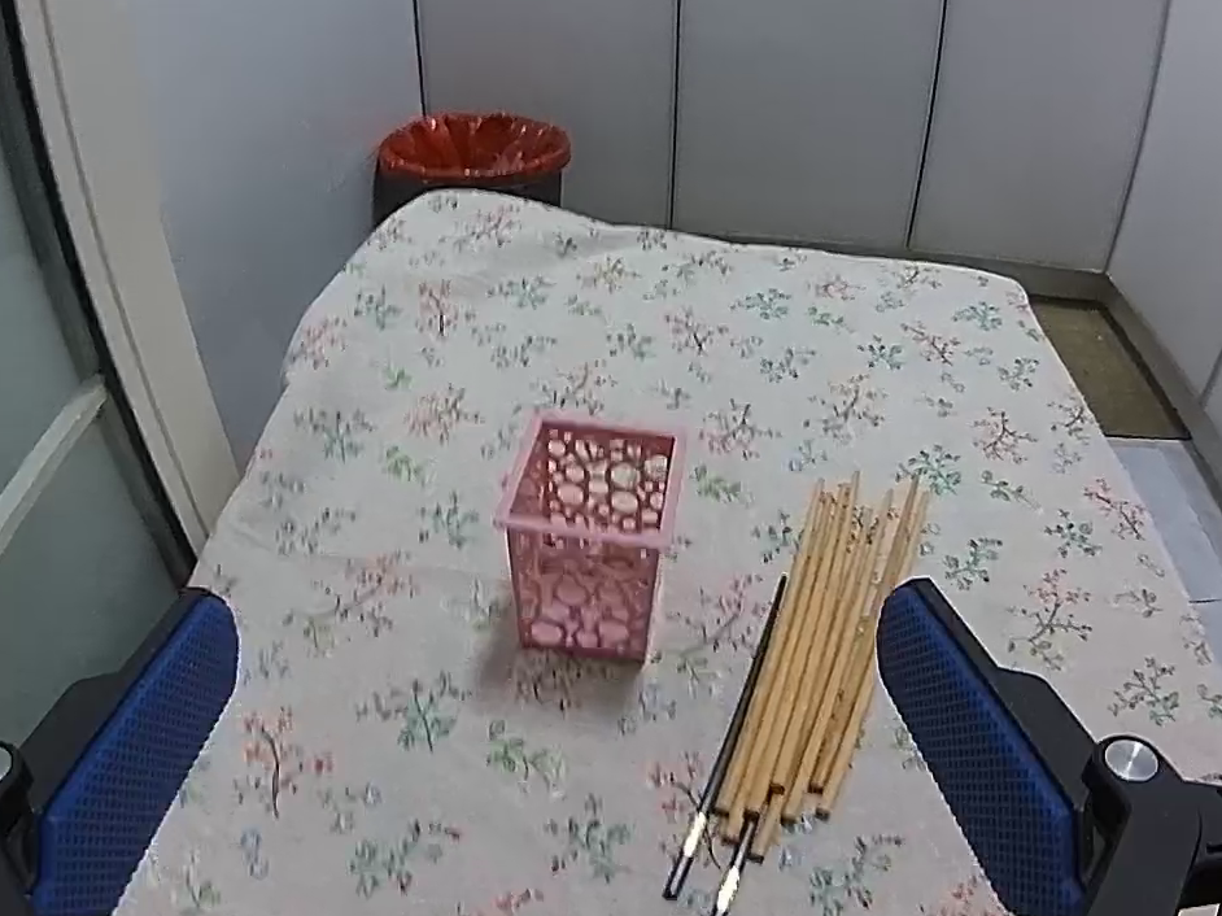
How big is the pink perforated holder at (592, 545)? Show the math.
Physical size ≈ 12.1 cm
Opposite edges: (564, 655), (603, 422)
Apparent size = sqrt((603 - 564)^2 + (655 - 422)^2) = 236 px
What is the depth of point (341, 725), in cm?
35.4
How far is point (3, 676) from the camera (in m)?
0.298
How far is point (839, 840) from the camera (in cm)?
29.7
